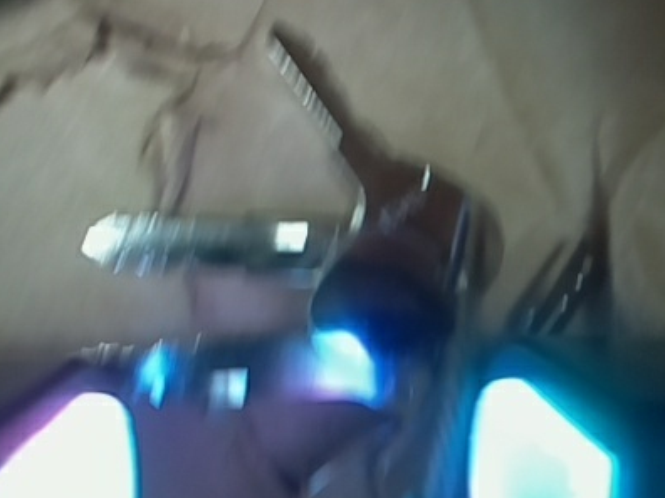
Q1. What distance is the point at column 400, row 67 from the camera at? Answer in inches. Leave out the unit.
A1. 3.3

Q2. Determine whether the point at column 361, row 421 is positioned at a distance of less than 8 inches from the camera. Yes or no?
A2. yes

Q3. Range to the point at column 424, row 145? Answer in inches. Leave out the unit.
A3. 3.4

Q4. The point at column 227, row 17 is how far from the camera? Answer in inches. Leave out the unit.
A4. 3.0

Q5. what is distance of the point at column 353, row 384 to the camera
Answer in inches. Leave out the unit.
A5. 3.4

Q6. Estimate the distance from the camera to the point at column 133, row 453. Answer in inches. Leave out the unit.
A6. 3.2

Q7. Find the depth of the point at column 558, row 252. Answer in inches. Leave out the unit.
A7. 3.5

